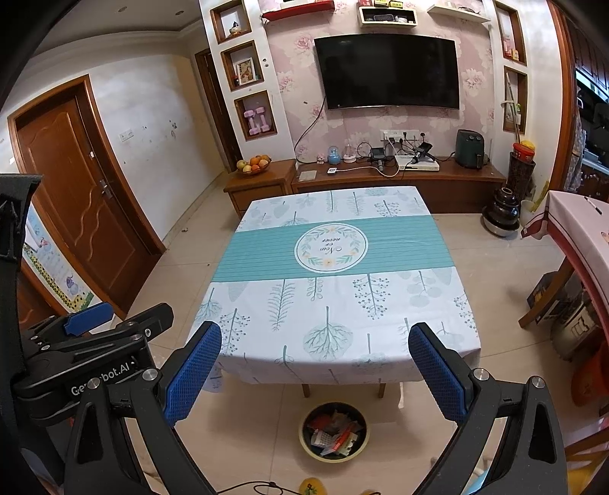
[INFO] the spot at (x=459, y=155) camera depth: 1.71 meters
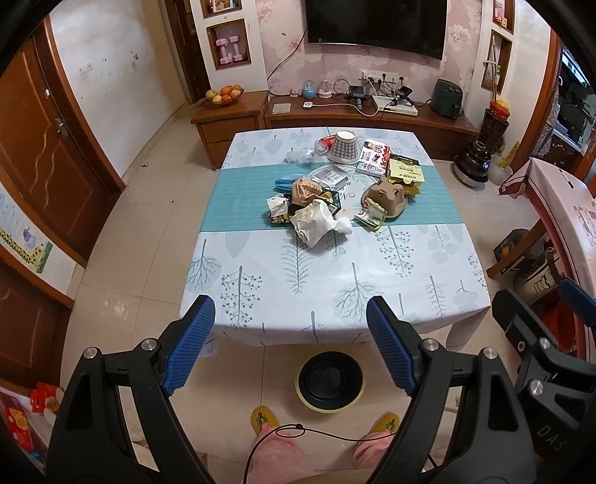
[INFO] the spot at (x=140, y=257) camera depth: 1.42 meters
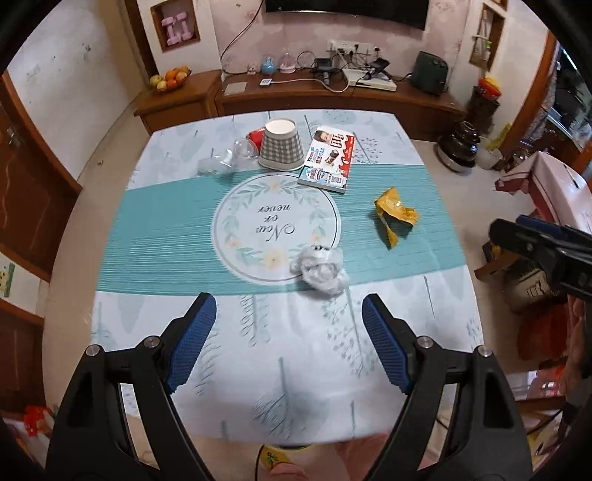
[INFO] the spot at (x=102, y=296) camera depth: 0.31 meters
